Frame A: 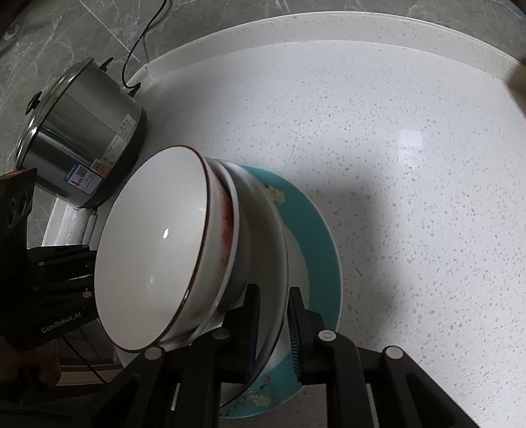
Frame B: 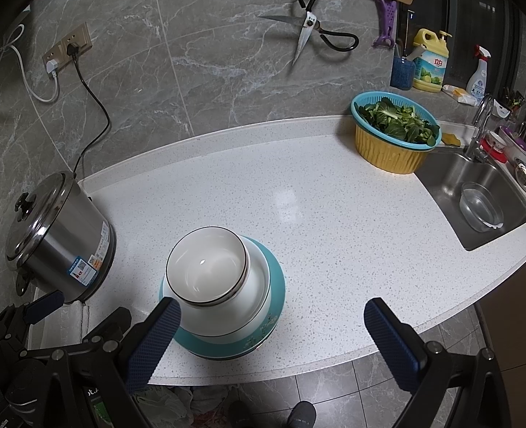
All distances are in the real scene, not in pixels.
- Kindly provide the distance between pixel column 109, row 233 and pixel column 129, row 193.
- Approx. 0.18 metres.
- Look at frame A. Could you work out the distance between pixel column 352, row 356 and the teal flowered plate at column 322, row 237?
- Approx. 0.08 metres.
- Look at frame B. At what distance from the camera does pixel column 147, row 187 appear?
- Approx. 0.57 metres.
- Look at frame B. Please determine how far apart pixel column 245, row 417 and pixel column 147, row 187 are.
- Approx. 1.14 metres.
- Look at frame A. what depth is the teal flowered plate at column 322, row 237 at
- Approx. 0.13 metres.
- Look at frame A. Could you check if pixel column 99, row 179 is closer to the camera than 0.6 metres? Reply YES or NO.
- YES.
